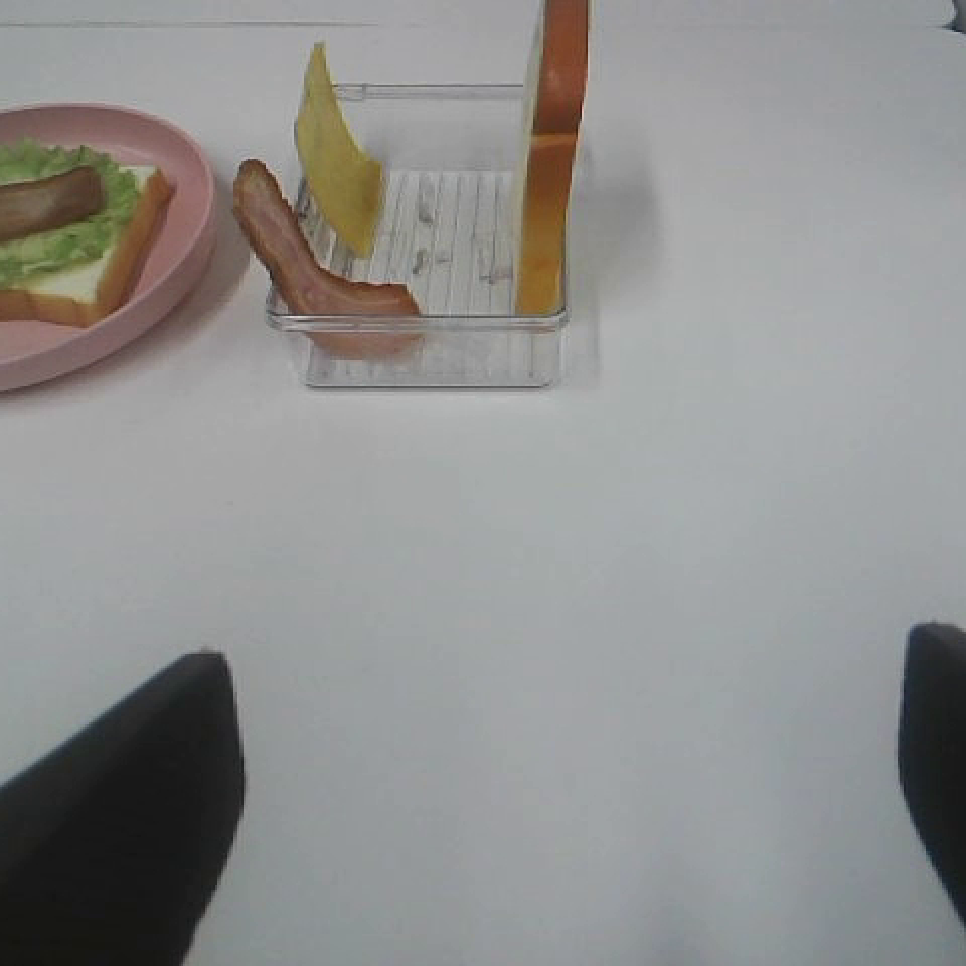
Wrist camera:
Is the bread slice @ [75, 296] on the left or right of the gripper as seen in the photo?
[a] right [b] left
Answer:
[b]
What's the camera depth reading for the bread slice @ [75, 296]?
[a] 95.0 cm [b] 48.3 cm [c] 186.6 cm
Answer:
[b]
